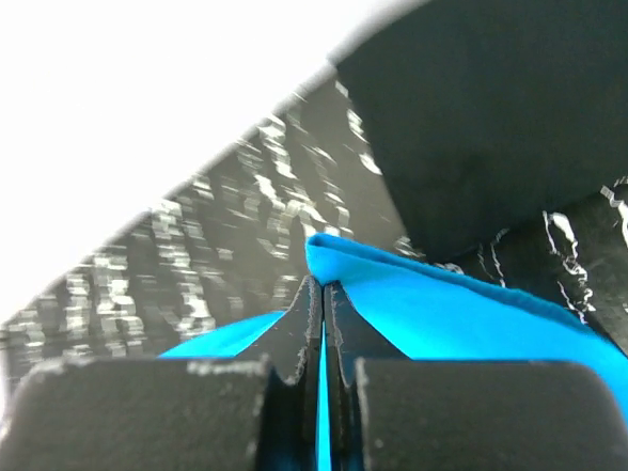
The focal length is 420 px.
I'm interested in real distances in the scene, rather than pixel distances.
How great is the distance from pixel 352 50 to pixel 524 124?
18.4 cm

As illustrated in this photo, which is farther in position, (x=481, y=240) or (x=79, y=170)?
(x=79, y=170)

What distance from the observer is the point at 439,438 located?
0.03m

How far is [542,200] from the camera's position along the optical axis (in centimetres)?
31.8

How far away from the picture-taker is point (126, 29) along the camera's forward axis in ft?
1.19

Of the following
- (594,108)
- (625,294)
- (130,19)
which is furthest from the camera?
(130,19)

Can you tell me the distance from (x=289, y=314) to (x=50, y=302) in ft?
2.65

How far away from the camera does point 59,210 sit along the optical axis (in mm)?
566

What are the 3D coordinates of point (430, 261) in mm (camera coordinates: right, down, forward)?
(108, 24, 384)

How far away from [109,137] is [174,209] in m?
0.16

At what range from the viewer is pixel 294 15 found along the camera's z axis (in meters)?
0.41

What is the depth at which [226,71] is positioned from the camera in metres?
0.45

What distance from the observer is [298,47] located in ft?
1.48

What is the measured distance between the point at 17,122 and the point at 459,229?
1.418ft

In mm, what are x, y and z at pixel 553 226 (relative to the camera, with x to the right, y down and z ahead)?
(207, -7, 353)

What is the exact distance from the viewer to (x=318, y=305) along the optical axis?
4.50 inches

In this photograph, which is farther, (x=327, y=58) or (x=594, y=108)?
(x=327, y=58)

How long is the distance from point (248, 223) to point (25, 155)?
0.825 ft

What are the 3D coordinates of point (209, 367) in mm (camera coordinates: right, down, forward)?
(-9, 11, 34)

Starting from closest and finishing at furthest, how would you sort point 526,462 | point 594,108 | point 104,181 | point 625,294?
point 526,462, point 594,108, point 625,294, point 104,181

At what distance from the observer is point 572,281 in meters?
0.34

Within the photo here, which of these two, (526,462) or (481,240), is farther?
(481,240)

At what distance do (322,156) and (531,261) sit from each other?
251 mm
